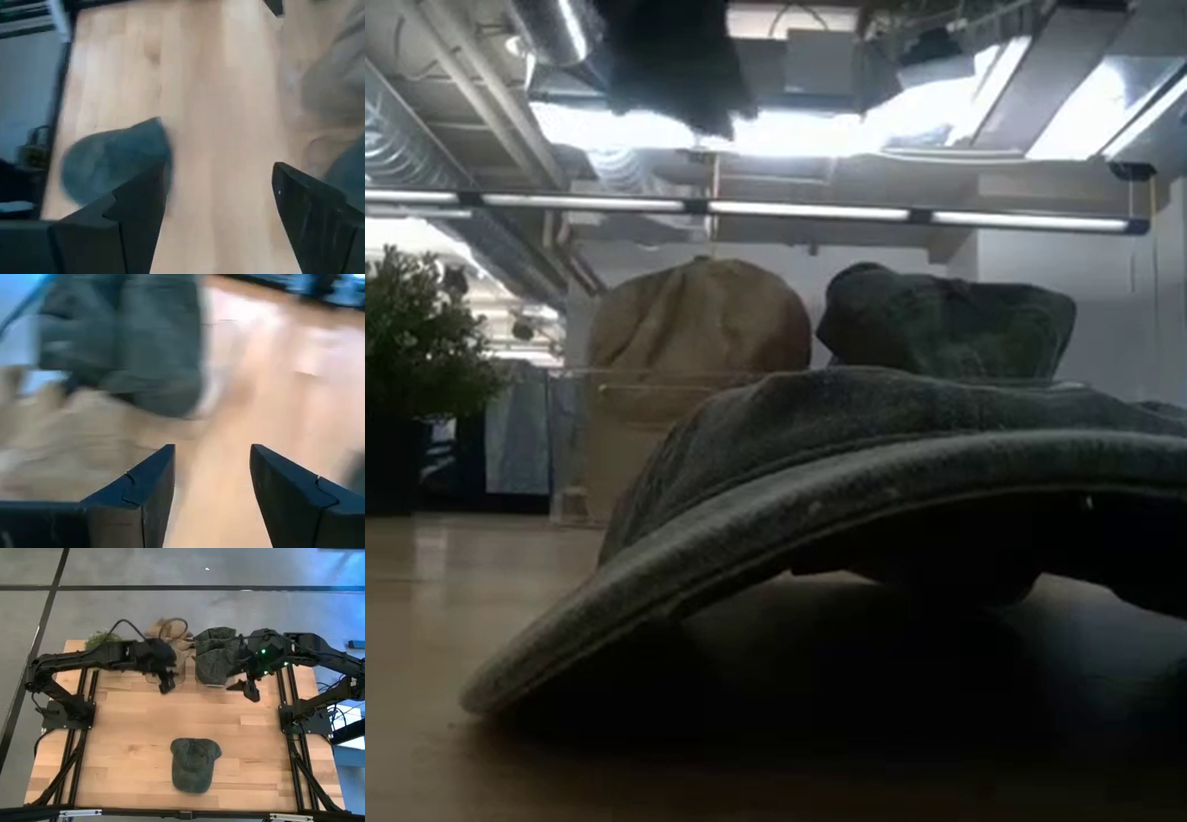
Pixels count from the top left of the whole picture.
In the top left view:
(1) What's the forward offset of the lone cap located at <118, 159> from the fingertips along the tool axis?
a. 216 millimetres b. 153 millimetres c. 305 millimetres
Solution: c. 305 millimetres
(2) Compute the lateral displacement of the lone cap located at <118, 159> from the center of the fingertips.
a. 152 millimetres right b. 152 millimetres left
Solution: b. 152 millimetres left
